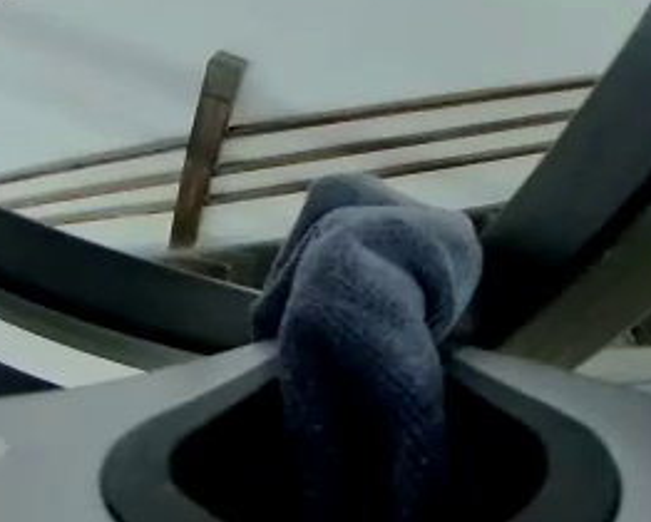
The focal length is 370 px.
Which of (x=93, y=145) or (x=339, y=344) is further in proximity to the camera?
(x=93, y=145)

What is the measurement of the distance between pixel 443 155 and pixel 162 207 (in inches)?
58.05

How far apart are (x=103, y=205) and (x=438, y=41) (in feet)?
6.312

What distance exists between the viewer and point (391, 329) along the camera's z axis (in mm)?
83

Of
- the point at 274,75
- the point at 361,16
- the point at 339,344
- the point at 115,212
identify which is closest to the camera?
the point at 339,344

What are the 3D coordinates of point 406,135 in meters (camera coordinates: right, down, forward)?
(0.363, -0.559, 1.598)

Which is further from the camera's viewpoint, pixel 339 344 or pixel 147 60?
pixel 147 60

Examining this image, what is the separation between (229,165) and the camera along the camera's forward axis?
1716 millimetres

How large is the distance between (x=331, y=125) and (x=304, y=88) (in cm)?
20.4

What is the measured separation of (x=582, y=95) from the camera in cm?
139.7

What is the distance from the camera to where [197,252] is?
2.103 m

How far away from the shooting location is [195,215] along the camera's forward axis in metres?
1.911

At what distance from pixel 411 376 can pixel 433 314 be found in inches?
0.61

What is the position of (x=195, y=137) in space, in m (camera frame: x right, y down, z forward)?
(-0.587, -0.519, 1.567)

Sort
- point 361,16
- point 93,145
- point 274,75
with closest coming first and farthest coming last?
point 361,16
point 274,75
point 93,145

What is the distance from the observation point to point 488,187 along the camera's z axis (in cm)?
177.6

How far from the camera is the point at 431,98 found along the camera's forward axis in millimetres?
1465

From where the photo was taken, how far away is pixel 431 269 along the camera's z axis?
0.280 feet

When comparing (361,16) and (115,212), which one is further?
(115,212)

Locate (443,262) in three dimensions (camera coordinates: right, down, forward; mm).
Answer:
(27, 1, 86)

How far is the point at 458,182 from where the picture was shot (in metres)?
1.759

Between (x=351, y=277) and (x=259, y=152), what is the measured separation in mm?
1706

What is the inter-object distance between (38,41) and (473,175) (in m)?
2.194
